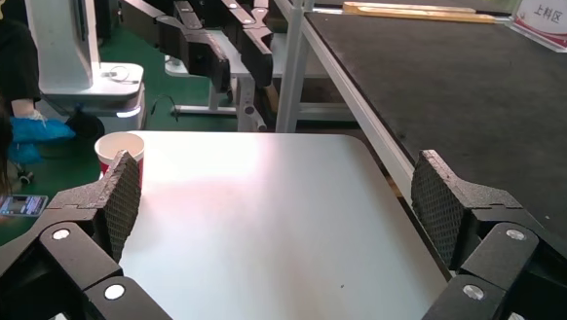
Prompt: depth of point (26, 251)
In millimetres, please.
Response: Looks like 93 mm.

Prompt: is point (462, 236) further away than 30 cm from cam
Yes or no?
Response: no

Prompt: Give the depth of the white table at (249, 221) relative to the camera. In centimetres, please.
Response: I'd estimate 73.4 cm.

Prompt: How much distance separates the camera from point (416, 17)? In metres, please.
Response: Its depth is about 1.101 m.

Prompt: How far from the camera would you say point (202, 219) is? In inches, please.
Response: 28.6 in from the camera.

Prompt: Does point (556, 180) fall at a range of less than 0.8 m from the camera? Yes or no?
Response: yes

